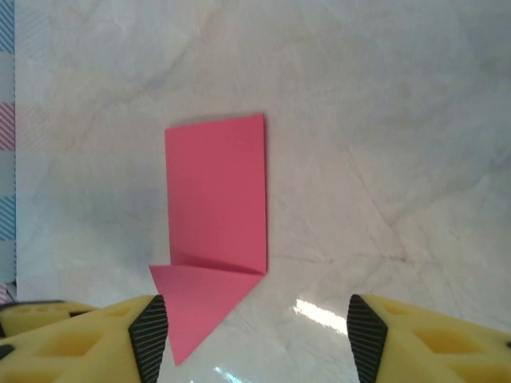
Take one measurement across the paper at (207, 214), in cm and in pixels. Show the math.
Physical size ≈ 15.1 cm
Edge pixels: (206, 123), (210, 332)
Size in pixels = √((210 - 206)² + (332 - 123)²) = 209 px
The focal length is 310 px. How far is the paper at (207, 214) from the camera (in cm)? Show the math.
Depth = focal length × physical size / size in pixels = 310 × 15.1 / 209 = 22.4 cm
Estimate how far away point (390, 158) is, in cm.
14.2
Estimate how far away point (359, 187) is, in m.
0.152
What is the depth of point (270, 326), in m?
0.192
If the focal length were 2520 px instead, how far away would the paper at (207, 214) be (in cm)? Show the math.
Depth = focal length × physical size / size in pixels = 2520 × 15.1 / 209 = 182.1 cm
